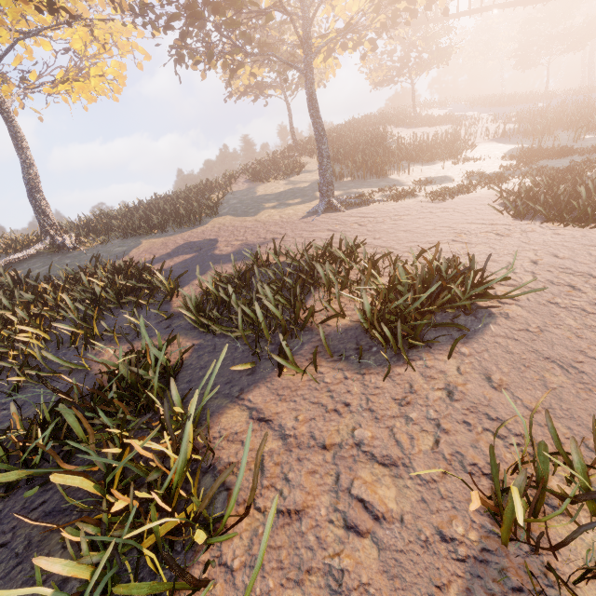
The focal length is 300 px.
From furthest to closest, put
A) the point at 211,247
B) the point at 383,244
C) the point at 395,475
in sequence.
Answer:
the point at 211,247 > the point at 383,244 > the point at 395,475

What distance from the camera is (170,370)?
513 centimetres

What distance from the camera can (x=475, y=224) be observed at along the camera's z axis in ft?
33.4

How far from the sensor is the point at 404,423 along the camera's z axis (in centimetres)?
381

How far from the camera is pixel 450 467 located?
131 inches

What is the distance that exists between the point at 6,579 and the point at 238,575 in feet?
7.52

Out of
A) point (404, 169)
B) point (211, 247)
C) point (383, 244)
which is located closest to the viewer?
point (383, 244)

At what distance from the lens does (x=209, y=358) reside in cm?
564

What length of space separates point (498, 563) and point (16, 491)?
541cm

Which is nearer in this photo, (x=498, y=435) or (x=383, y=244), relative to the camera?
(x=498, y=435)

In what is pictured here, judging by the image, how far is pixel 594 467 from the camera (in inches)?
117

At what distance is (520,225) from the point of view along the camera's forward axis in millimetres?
9445

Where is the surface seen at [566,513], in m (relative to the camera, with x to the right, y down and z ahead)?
(2.62, 2.11, 2.91)

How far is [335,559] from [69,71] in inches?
1038

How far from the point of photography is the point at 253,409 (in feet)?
14.1

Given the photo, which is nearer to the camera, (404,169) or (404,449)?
(404,449)

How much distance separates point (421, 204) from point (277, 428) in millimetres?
12979

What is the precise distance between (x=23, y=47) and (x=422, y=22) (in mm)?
31812

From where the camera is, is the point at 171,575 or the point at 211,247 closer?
the point at 171,575

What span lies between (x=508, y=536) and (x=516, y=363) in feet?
8.84

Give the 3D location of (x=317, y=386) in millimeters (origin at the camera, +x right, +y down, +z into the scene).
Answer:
(290, 1336, 4523)

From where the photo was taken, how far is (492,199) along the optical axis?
12703 millimetres

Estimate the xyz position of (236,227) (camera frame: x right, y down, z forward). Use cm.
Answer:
(-318, -361, 1532)
